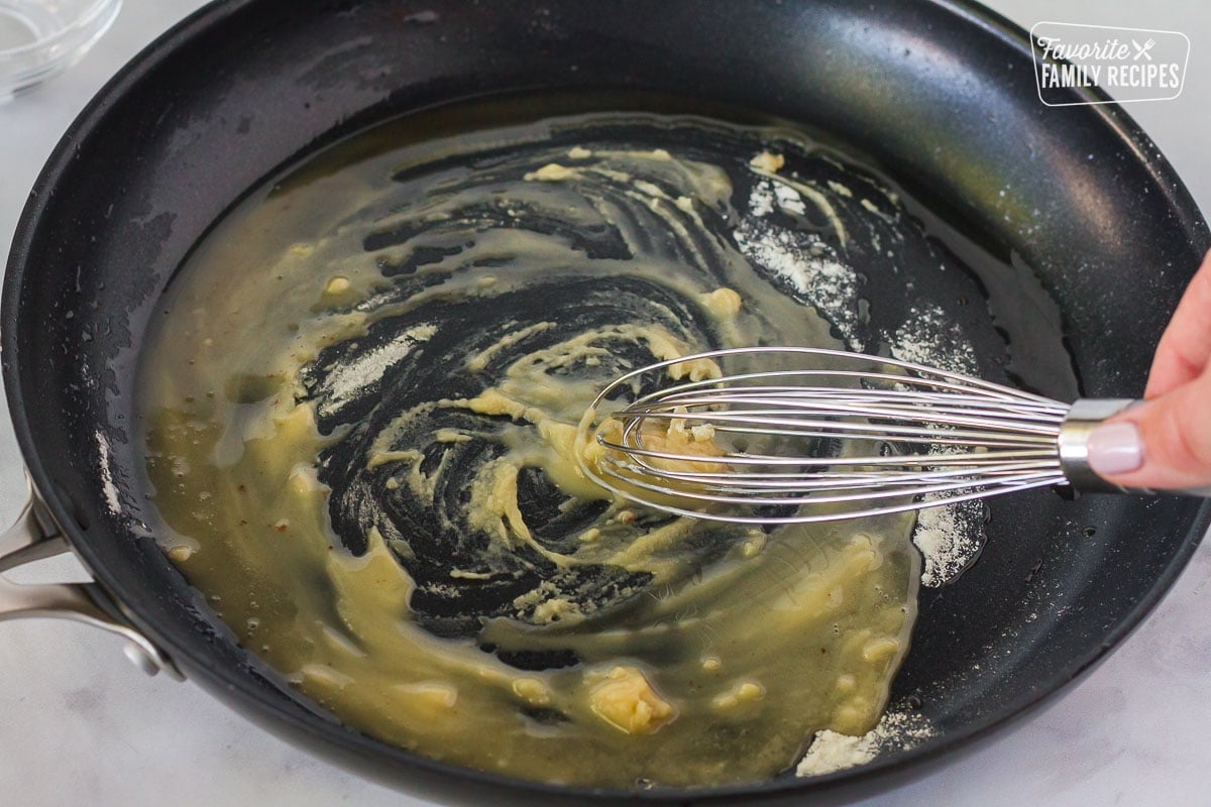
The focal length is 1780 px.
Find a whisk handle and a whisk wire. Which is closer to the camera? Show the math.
Whisk handle: at (1079, 442), depth: about 40.8 cm
Whisk wire: at (822, 438), depth: about 52.2 cm
Depths: 40.8 < 52.2
Answer: whisk handle
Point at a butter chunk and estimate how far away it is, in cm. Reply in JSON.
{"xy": [630, 702], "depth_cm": 45.4}
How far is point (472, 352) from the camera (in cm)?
53.4
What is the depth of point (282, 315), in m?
0.537
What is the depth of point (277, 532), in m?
0.488
